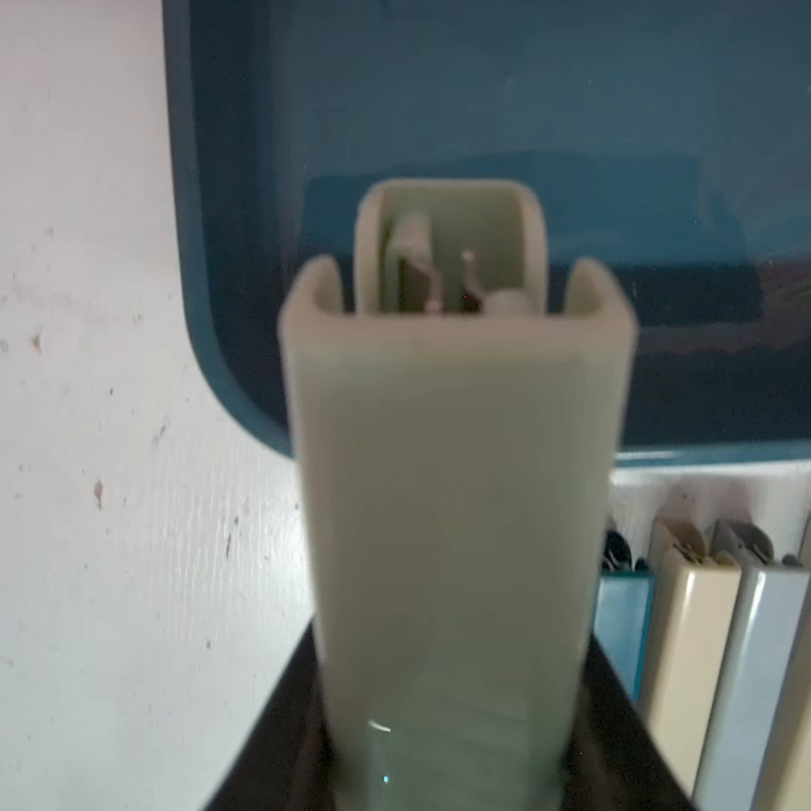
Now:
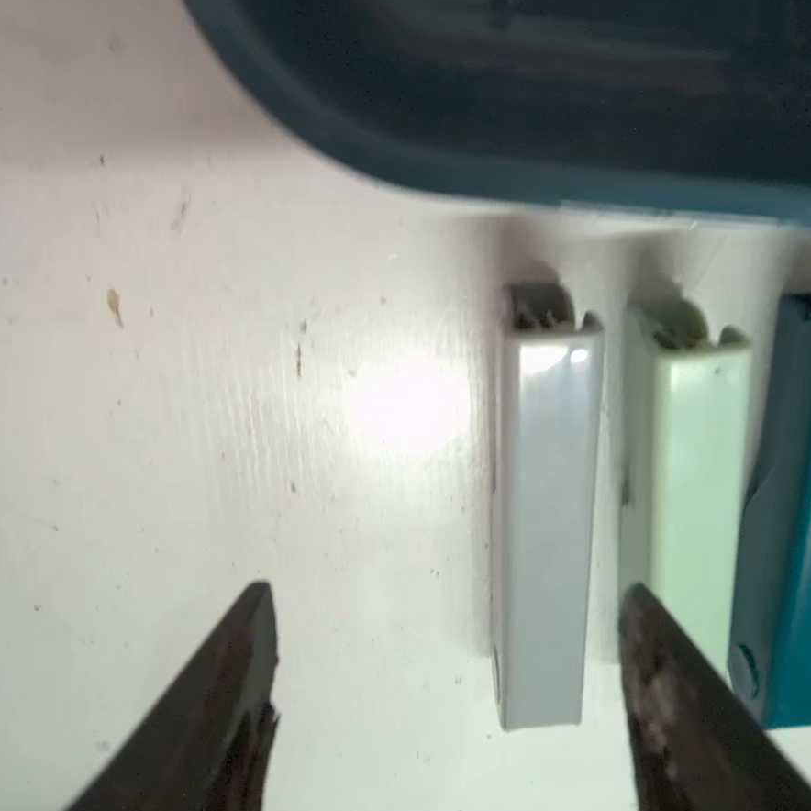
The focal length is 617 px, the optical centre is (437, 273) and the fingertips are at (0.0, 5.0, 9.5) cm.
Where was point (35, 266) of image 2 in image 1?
[45, 459]
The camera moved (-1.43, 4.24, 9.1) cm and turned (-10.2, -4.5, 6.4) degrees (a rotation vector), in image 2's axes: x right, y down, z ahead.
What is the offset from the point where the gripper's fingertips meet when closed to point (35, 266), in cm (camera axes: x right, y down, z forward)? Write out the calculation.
Same point in image 1: (45, 459)
Lens distortion: small, but non-square pixels can throw off triangulation
Depth ≈ 18.1 cm
Right of the camera = (x − centre x) × depth ÷ focal length = (35 − 437) × 18.1 ÷ 617 = -11.8 cm
Down from the camera = (y − centre y) × depth ÷ focal length = (266 − 273) × 18.1 ÷ 617 = -0.2 cm
From the fingertips = (right, down, depth) − fingertips = (-11.8, -0.2, 18.1) − (0.0, 5.0, 9.5) = (-11.8, -5.2, 8.6) cm
Would closing now pinch that exact spot? no
